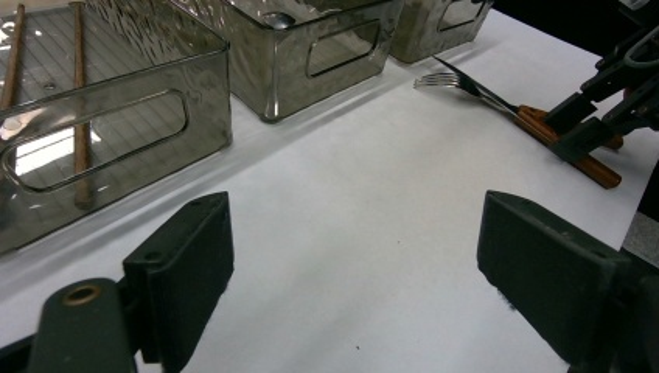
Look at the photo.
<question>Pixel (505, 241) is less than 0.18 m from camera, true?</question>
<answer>Yes</answer>
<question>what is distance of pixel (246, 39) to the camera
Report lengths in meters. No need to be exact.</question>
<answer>0.23</answer>
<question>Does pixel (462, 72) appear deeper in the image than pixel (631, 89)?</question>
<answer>Yes</answer>
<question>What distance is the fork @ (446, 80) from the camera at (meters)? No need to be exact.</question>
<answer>0.34</answer>
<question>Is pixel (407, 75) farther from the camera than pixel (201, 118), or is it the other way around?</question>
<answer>pixel (407, 75)</answer>
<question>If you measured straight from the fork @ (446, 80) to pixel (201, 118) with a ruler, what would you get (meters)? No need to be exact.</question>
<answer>0.25</answer>
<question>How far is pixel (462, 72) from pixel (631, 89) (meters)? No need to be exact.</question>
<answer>0.15</answer>
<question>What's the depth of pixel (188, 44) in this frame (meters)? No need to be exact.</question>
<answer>0.22</answer>
